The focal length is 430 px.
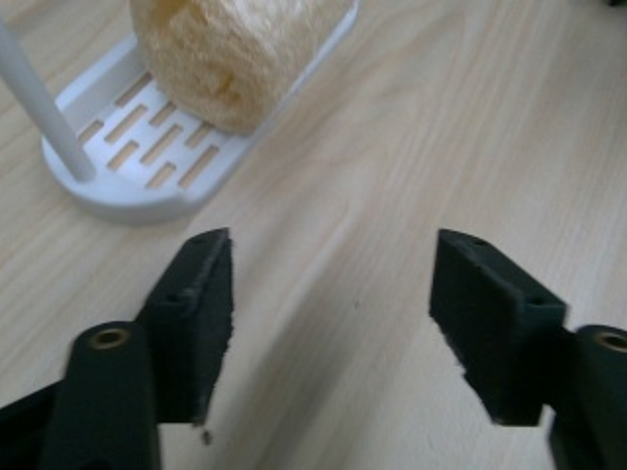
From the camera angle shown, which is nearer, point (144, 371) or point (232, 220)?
point (144, 371)

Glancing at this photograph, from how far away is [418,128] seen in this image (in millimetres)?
184

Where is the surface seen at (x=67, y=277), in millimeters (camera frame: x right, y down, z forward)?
(-84, 14, 141)

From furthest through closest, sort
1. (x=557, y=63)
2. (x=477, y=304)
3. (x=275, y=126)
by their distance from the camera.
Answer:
(x=557, y=63)
(x=275, y=126)
(x=477, y=304)

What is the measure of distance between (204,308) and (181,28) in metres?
0.11

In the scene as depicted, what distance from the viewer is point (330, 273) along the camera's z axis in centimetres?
15.2

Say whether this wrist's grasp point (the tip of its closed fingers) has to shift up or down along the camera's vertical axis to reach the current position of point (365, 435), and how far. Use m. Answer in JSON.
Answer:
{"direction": "down", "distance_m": 0.054}

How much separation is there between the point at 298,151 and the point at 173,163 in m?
0.05

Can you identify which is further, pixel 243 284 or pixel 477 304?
pixel 243 284

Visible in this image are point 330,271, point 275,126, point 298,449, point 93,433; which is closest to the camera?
point 93,433

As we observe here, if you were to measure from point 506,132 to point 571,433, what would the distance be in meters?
0.15

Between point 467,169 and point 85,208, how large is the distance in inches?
5.85

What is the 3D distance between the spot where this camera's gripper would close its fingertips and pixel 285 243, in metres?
0.04

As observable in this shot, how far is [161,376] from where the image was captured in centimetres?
7.1

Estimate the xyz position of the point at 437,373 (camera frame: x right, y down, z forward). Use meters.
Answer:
(0.041, 0.045, 0.141)

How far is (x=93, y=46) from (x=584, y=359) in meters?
0.21

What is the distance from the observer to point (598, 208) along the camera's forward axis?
176mm

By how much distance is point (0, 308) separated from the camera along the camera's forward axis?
0.443ft

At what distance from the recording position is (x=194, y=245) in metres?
0.09

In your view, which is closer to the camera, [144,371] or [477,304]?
[144,371]

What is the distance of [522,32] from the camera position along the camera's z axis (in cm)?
21.7

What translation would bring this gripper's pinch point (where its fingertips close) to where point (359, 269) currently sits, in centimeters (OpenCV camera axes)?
(1.1, 0.5, 4.0)

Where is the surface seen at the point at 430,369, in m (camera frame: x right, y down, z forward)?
(0.038, 0.044, 0.141)

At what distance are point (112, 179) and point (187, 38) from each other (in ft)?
0.18

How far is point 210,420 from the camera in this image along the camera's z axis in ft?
0.42

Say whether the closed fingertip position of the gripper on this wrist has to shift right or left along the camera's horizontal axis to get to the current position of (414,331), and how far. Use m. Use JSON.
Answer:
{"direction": "right", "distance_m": 0.029}

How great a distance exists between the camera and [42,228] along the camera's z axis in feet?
0.48
